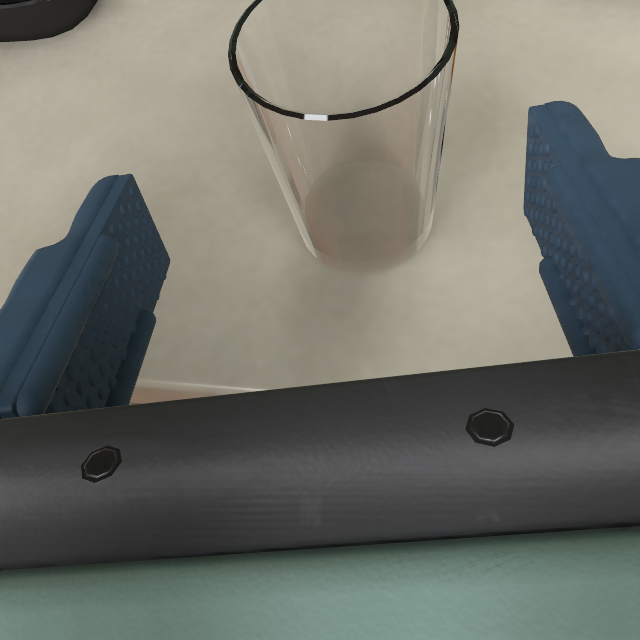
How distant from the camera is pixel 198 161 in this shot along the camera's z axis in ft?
0.978

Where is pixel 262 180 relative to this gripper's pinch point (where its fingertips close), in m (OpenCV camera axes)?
(-0.031, -0.035, 0.136)

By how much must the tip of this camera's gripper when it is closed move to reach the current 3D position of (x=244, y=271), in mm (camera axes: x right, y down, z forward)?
(-36, 11, 114)

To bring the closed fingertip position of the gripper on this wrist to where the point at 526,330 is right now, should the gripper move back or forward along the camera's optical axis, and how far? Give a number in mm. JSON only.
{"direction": "forward", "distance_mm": 82}

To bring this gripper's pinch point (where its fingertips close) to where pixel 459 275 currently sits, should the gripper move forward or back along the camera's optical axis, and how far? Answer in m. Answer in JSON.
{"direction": "forward", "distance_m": 0.097}

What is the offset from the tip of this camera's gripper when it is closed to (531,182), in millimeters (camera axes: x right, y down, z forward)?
(46, 1, -13)

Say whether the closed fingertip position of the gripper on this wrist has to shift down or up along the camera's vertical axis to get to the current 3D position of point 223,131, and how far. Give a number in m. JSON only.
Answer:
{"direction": "up", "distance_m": 0.064}

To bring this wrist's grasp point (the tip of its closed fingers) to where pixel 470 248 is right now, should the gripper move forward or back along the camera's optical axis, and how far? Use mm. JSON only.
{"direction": "forward", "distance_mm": 102}

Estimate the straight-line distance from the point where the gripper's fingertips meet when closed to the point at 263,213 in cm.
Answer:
13.2

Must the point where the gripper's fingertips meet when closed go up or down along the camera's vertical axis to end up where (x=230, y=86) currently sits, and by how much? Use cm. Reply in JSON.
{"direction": "up", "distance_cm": 9.3}

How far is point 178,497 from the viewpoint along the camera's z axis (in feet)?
0.204

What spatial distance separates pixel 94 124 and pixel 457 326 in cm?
22.5

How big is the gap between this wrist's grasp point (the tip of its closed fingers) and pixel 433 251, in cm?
11.4

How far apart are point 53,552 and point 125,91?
32.0 centimetres

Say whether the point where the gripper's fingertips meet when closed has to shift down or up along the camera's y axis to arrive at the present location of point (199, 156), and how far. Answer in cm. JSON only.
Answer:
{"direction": "up", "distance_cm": 5.0}

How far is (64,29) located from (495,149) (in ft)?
0.888

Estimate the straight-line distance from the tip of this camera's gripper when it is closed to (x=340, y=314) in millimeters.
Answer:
102

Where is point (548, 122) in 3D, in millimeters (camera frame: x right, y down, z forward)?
(49, -42, 127)

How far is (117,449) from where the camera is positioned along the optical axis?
6.8 centimetres

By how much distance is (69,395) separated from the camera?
0.352 ft
